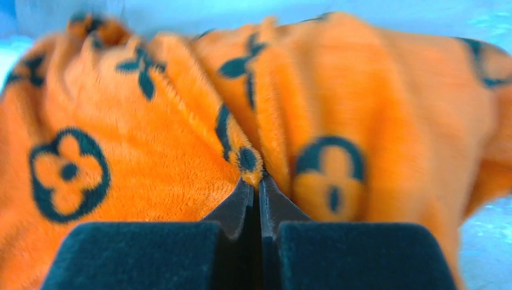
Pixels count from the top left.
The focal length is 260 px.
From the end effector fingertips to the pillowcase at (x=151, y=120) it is 3 inches.
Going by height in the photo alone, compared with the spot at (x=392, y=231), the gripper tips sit higher.
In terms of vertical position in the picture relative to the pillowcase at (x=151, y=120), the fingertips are further down.
